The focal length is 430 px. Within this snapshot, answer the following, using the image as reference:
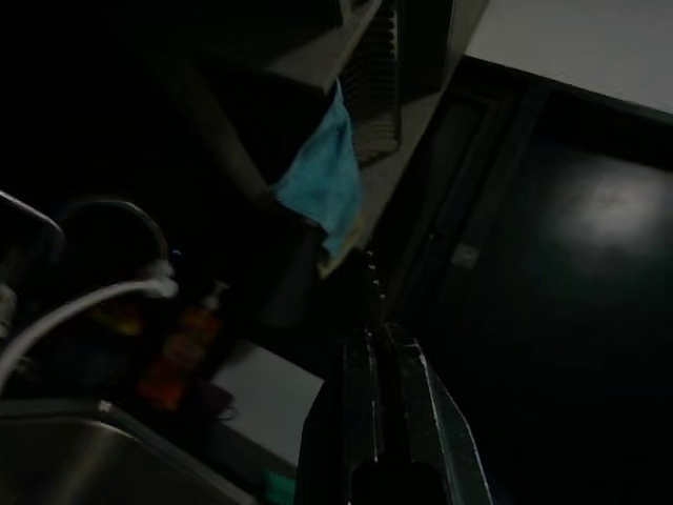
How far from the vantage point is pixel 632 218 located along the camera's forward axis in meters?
1.014

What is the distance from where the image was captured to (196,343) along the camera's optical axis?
82.2 cm

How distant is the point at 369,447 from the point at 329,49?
51.0 cm

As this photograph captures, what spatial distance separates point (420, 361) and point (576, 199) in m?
1.120

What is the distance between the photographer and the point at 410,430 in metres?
0.070

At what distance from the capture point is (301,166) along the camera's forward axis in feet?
1.800

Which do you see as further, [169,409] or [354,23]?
[169,409]

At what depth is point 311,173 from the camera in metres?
0.566

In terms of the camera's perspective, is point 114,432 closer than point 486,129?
Yes

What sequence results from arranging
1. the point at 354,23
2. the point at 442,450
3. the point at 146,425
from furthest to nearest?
the point at 146,425 → the point at 354,23 → the point at 442,450

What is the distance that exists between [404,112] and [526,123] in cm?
31.9

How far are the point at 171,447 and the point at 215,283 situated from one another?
31.1cm

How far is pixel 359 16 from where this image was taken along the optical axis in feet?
1.694

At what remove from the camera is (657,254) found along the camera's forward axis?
98.6 centimetres

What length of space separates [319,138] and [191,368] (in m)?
0.527

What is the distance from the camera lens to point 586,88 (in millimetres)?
1054

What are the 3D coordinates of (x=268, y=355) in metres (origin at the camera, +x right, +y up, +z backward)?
(-0.167, -0.238, -0.976)

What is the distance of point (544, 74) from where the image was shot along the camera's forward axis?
107.2 centimetres

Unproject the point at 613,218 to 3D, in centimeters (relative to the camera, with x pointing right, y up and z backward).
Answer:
(65.8, 8.0, -102.0)

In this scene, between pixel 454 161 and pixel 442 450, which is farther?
pixel 454 161

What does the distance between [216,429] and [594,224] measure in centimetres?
98.6

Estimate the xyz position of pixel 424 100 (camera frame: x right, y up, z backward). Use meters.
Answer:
(0.206, 0.375, -1.050)

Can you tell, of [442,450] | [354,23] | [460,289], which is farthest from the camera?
[460,289]
